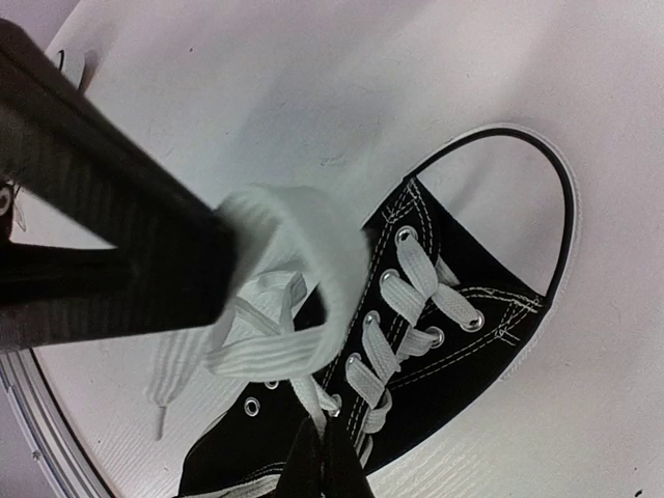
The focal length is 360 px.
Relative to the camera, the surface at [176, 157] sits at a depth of 22.3 centimetres.
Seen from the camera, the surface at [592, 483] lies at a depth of 12.0 centimetres.
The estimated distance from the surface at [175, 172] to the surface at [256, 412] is 16.1 centimetres.
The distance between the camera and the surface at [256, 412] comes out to 14.6 centimetres.
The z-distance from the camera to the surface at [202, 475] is 15.0 centimetres.
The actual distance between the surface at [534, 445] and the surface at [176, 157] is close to 27.1 centimetres.
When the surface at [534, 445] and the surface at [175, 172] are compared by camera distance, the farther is the surface at [175, 172].
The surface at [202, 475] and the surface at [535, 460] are 16.7 centimetres apart.
